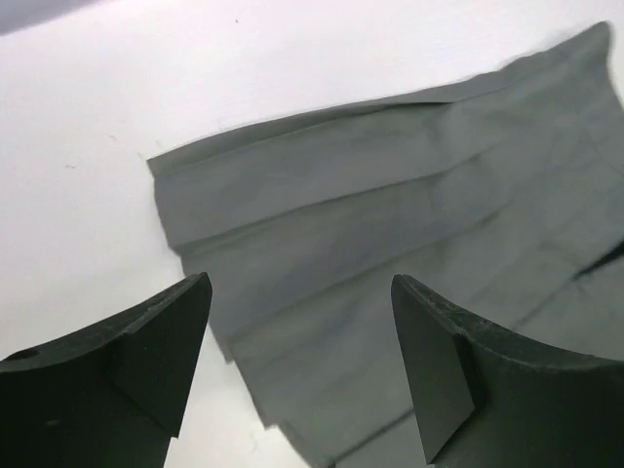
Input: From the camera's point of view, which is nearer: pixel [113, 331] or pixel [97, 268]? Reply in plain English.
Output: Looking at pixel [113, 331] and pixel [97, 268], the camera sits closer to pixel [113, 331].
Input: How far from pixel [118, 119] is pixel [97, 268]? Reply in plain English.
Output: Pixel [97, 268] and pixel [118, 119] sit about 13.8 cm from each other.
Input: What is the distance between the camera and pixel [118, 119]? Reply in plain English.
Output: The camera sees pixel [118, 119] at a depth of 34.8 cm.
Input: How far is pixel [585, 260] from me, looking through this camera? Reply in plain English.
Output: The distance between the lens and pixel [585, 260] is 32.8 cm.
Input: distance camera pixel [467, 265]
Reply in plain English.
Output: The camera sees pixel [467, 265] at a depth of 33.2 cm.
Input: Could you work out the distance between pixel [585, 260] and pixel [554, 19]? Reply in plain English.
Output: In the real scene, pixel [585, 260] and pixel [554, 19] are separated by 21.3 cm, point to point.
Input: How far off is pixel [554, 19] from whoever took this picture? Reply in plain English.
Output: Pixel [554, 19] is at a depth of 33.2 cm.
